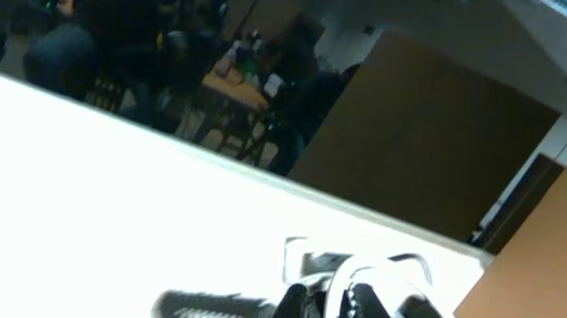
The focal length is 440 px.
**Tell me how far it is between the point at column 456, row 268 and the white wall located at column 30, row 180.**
about 85.1 centimetres

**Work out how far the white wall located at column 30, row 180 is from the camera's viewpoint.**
about 52.7 centimetres

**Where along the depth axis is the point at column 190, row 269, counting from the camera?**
about 67.9 centimetres

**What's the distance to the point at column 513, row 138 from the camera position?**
about 103.3 centimetres

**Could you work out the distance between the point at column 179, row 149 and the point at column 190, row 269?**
about 20.3 centimetres

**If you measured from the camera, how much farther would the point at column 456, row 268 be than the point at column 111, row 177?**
about 41.9 centimetres

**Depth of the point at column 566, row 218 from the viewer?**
about 91.1 centimetres

